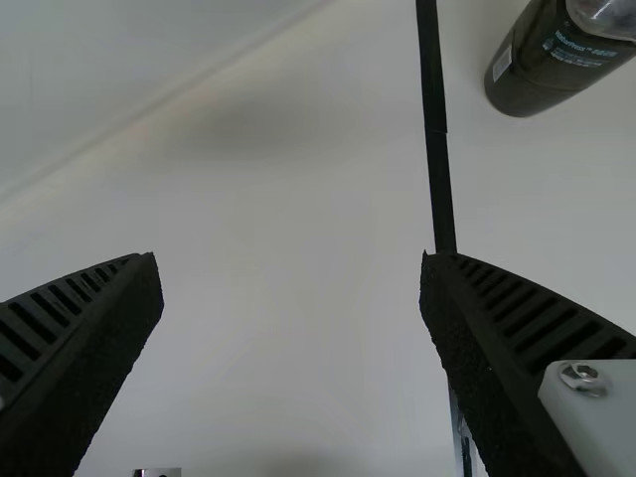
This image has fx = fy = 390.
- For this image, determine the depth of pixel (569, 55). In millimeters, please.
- 241 millimeters.
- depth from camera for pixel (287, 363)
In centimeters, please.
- 31.4 centimeters.
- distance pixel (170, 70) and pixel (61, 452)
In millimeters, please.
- 344 millimeters.
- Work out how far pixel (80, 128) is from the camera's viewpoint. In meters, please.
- 0.336 meters.
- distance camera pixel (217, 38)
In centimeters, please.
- 34.5 centimeters.
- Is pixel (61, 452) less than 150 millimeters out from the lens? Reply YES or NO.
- YES.
